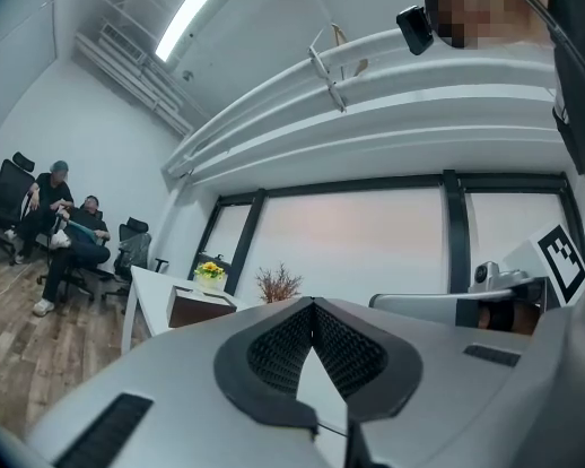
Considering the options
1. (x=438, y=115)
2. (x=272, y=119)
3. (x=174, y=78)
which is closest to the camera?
(x=438, y=115)

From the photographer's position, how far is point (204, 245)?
2281 mm

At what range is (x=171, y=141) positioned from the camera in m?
2.580

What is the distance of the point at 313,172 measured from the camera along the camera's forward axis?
1314 mm

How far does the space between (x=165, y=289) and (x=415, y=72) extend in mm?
1665

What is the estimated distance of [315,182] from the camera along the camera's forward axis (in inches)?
56.44

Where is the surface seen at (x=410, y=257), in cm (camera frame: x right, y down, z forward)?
(68.4, 15.2, 86.6)

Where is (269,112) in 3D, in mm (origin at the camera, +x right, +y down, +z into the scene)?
(-192, -891, 1081)

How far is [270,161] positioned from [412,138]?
3.822 feet

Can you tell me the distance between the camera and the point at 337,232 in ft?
4.012

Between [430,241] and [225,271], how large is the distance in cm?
184.1

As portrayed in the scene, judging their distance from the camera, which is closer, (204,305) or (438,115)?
(204,305)

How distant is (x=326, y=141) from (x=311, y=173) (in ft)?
0.943

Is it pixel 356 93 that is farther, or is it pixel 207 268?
pixel 207 268

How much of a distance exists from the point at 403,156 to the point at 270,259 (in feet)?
4.295

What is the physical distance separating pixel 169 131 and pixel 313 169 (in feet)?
10.056

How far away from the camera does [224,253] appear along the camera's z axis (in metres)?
1.973

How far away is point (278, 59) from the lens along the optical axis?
58.35 inches

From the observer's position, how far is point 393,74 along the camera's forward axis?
1.818ft

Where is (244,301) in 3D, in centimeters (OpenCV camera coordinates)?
(-44.9, 62.7, 155.1)

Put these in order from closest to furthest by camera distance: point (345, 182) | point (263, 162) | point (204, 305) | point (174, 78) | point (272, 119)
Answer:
point (204, 305)
point (272, 119)
point (345, 182)
point (263, 162)
point (174, 78)

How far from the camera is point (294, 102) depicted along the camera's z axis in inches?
36.73

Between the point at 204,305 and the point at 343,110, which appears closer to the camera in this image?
the point at 204,305
